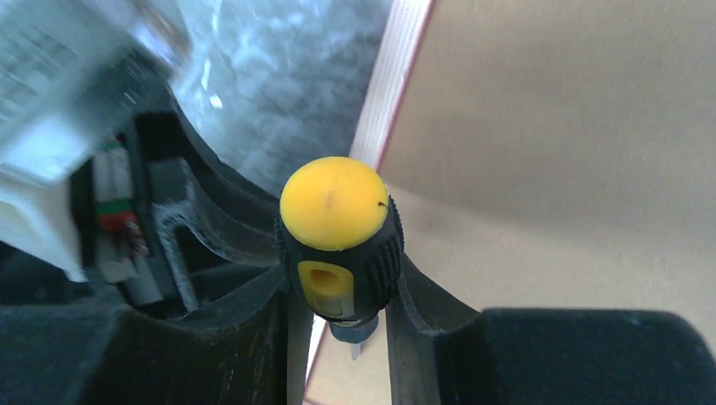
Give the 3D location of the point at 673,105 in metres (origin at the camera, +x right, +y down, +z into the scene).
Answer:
(0.129, -0.040, 0.152)

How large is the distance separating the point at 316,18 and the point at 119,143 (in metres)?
0.110

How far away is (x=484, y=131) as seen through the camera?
0.553 feet

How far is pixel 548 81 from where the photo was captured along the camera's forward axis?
0.159 meters

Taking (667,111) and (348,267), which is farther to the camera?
(667,111)

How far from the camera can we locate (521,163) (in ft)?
0.557

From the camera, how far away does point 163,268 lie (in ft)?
0.346

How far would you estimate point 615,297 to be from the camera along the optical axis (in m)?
0.186

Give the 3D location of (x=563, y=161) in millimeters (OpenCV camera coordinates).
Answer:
(91, -18, 166)

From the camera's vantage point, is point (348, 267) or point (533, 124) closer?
point (348, 267)

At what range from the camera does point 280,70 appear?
0.618 feet

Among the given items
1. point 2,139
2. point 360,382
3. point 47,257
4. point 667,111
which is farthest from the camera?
point 667,111

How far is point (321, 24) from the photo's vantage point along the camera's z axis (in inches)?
6.87

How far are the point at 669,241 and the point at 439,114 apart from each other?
123 mm

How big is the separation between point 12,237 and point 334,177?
0.214 feet

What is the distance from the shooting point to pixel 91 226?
0.285ft

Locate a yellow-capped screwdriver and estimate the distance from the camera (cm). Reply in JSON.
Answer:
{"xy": [336, 221], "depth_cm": 8.1}

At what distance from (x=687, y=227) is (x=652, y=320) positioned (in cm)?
18.0
